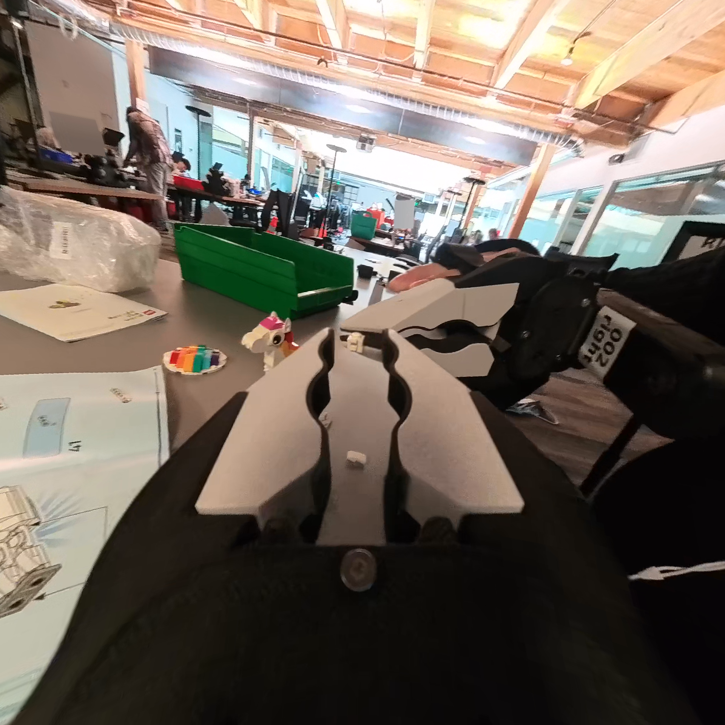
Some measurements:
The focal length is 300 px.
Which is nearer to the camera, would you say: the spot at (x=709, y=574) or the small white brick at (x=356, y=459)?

Looks like the spot at (x=709, y=574).

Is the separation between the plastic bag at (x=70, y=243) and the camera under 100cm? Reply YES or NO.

YES

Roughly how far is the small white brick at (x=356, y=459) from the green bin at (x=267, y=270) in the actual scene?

I get 36.0cm.

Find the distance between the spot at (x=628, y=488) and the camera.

About 23.8cm from the camera.

